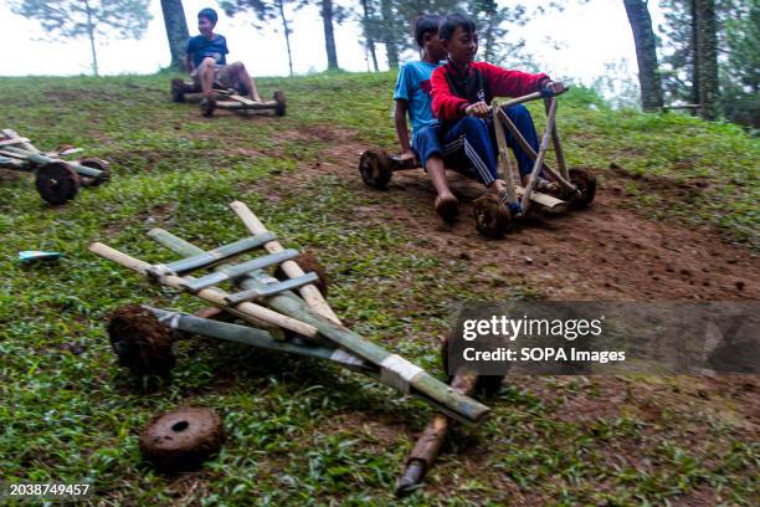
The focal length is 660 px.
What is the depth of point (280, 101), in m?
9.797
